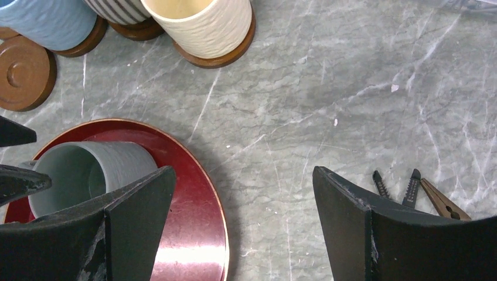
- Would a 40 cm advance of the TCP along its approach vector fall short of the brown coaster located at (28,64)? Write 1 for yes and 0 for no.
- 0
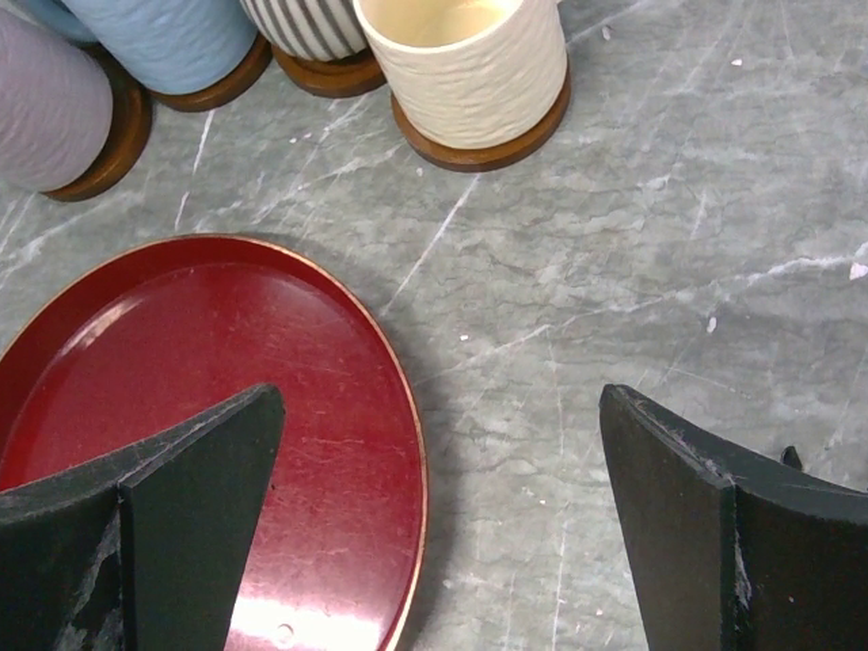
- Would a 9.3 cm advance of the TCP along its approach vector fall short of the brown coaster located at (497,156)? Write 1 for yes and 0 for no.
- 1
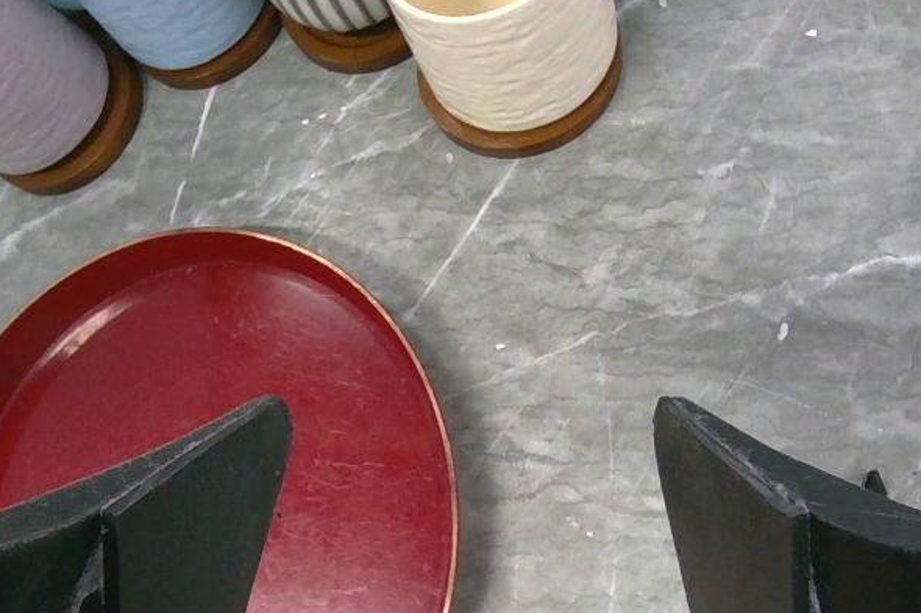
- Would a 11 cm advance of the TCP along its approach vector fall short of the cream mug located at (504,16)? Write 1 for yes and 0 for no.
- 1
